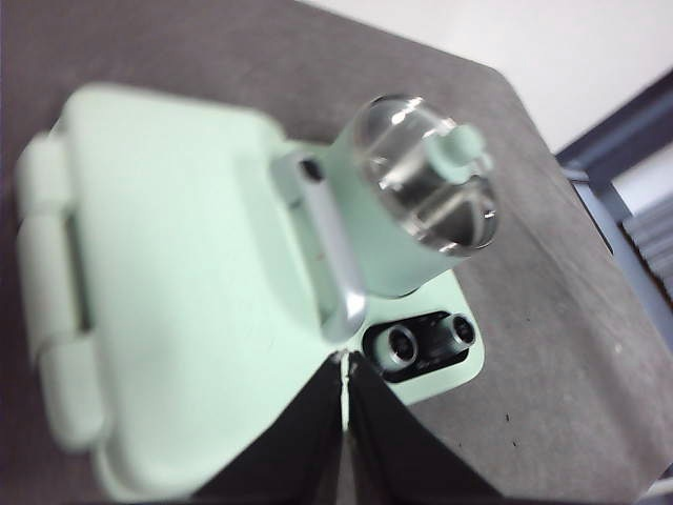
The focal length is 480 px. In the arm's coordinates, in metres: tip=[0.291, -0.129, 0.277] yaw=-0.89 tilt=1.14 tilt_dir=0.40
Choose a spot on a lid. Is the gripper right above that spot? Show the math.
Lid: pixel (426, 174)
Where the gripper would land: below the picture
Error right in the picture ≈ 0.126 m
Error up in the picture ≈ 0.240 m
Picture right, in the arm's axes = (cos(yaw), sin(yaw)) = (cos(-0.89), sin(-0.89)) = (0.629, -0.777)
Picture up, in the arm's axes = (-sin(yaw), cos(yaw)) = (0.777, 0.629)
Move = error right × picture right + error up × picture up = 0.126 × (0.629, -0.777) + 0.240 × (0.777, 0.629) = (0.266, 0.053) m
New position = tip + move = (0.291, -0.129) + (0.266, 0.053) = (0.557, -0.076) m
Length of the move = √(0.266² + 0.053²) = 0.271 m
Lined up (within 0.02 m)? 0.271 ≥ 0.02, so no
